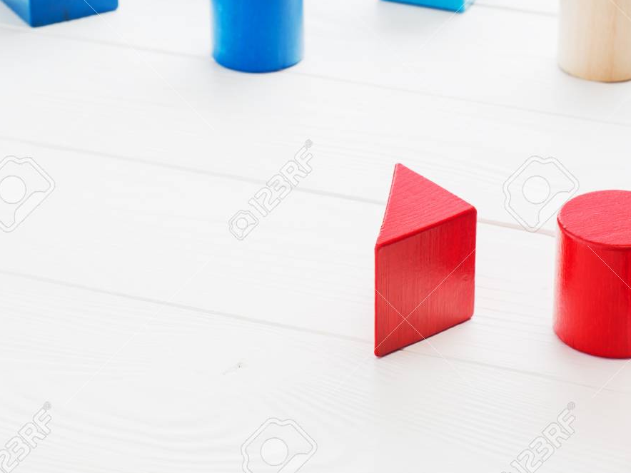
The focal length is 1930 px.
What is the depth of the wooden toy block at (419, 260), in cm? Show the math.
Endpoints: (402, 164), (397, 351)
Actual size ≈ 5.8 cm
Size in pixels = √((402 - 397)² + (351 - 164)²) = 187 px
Distance = focal length × actual size / size in pixels = 1930 × 5.8 / 187 = 59.9 cm
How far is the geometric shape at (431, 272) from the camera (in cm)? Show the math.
Endpoints: (400, 163), (400, 350)
Actual size ≈ 5.8 cm
Size in pixels = 350 - 163 = 187 px
Distance = focal length × actual size / size in pixels = 1930 × 5.8 / 187 = 59.9 cm
